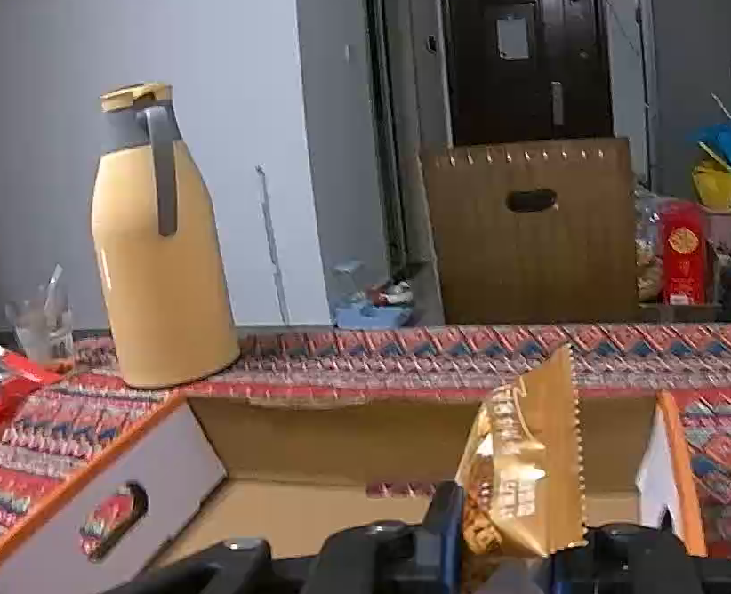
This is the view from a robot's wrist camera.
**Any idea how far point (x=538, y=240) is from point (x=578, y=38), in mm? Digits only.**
3792

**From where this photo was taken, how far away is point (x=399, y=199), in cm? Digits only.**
394.5

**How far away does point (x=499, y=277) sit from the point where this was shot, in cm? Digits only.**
118.3

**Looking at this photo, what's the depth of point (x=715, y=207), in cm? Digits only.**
236.9

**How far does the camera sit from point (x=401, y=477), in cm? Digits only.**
41.7

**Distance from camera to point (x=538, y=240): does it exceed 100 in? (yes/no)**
no

